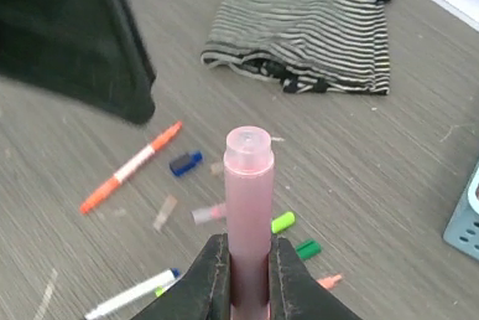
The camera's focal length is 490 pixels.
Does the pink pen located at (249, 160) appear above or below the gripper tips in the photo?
above

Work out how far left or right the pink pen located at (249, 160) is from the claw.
0.1 cm to the right

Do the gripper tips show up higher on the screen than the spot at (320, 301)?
yes

